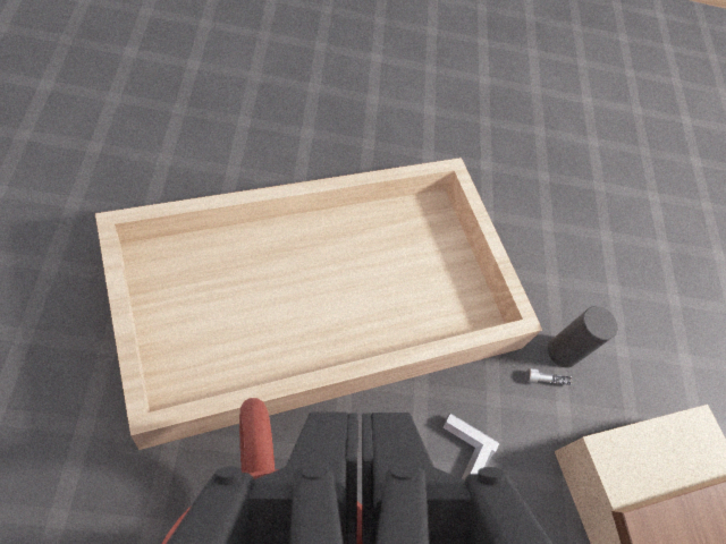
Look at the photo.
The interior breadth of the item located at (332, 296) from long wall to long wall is 10.0cm.
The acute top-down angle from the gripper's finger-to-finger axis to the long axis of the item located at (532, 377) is 4°.
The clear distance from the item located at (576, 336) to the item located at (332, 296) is 1.6cm.
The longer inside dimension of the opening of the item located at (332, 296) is 19.3cm.
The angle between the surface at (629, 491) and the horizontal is 0°.
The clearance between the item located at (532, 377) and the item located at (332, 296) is 1.3cm.
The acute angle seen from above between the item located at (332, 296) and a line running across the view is 18°.
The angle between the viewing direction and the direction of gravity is 30°.
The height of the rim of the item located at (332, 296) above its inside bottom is 1.9cm.
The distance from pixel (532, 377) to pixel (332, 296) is 11.7cm.
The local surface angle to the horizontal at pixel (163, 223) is 90°.
